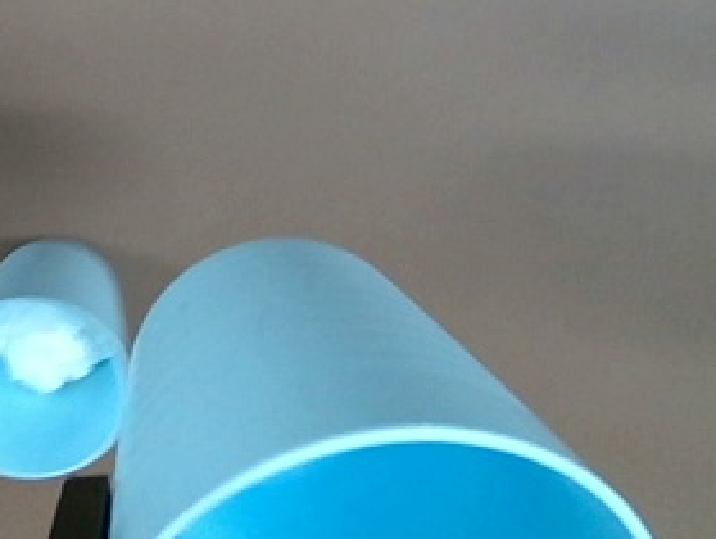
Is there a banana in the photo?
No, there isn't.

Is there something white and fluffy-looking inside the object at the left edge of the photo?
Yes, there is.

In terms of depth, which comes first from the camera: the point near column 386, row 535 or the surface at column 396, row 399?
surface at column 396, row 399

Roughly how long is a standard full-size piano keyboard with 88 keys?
It is roughly 1.2 metres long.

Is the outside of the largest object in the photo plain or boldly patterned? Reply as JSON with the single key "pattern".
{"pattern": "plain"}

